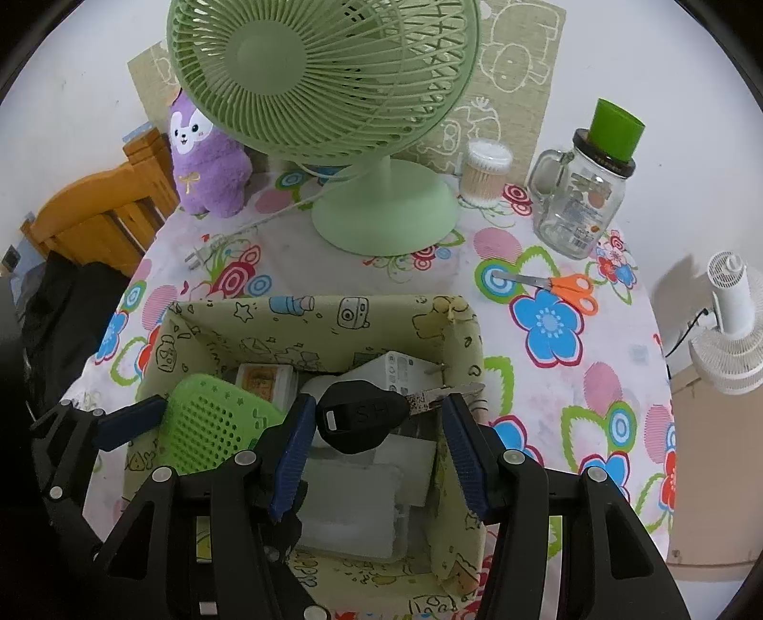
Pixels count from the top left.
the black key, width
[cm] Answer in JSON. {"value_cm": 3.2}
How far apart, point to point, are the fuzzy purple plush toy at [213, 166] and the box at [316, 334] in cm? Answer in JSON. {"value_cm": 29.4}
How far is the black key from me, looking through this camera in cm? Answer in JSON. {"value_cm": 11.8}
